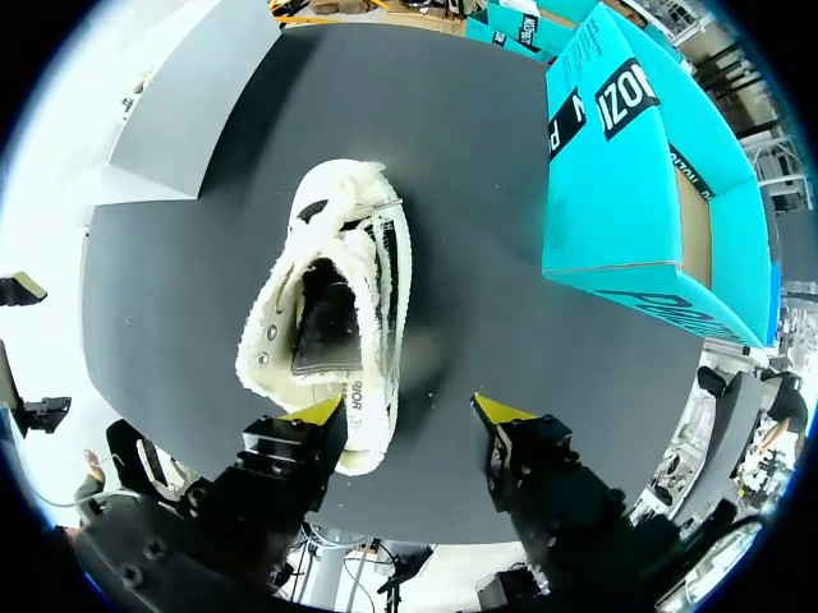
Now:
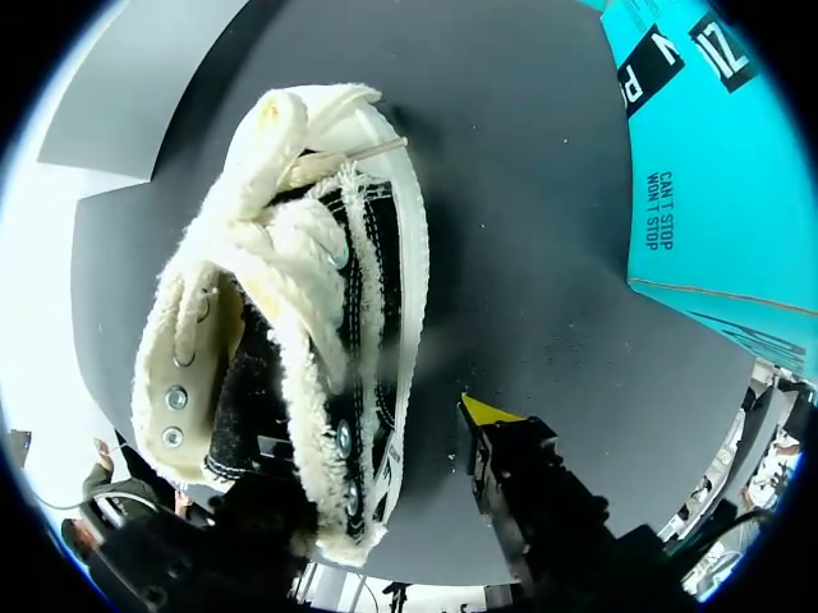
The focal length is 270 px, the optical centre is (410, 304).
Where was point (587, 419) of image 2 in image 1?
[527, 372]
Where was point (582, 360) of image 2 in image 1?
[515, 327]
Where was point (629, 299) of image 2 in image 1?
[549, 286]
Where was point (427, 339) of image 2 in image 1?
[410, 310]
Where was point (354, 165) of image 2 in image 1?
[378, 213]
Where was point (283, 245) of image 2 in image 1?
[352, 248]
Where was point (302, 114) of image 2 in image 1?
[355, 187]
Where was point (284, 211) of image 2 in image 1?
[350, 234]
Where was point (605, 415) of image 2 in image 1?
[542, 371]
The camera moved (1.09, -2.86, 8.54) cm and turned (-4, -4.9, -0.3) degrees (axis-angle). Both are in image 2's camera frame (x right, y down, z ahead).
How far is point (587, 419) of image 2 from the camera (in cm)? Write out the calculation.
In image 1: (527, 372)
Lens distortion: too large to triangulate
Depth ≈ 14.0 cm
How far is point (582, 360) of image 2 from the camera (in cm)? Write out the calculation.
In image 1: (515, 327)
Lens distortion: too large to triangulate
Depth ≈ 13.5 cm
